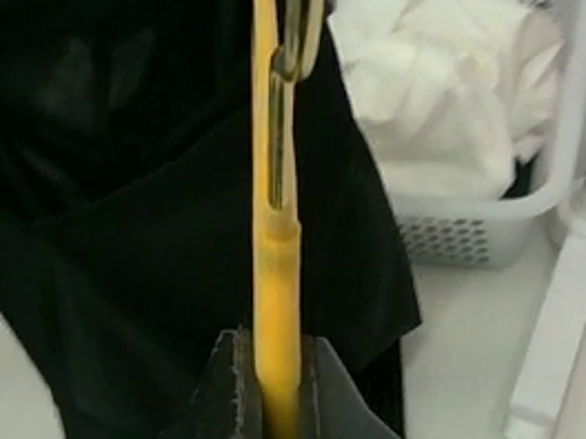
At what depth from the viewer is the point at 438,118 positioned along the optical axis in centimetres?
54.5

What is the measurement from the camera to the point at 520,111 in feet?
1.91

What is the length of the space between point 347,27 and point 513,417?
29.3 cm

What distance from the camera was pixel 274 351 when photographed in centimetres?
12.1

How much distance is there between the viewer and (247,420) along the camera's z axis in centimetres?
10.2

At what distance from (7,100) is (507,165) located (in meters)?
0.32

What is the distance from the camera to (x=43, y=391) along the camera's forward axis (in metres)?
0.61

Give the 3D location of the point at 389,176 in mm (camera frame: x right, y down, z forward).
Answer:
(63, -28, 568)

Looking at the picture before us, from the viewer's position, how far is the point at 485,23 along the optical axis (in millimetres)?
571

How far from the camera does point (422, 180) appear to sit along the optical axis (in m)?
0.56

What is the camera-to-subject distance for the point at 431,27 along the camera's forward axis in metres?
0.58

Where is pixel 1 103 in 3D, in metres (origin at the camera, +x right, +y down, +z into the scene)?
(-0.121, -0.048, 0.360)

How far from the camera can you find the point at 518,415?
508 mm

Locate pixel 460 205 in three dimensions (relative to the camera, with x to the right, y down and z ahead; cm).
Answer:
(10.0, -0.8, 52.0)
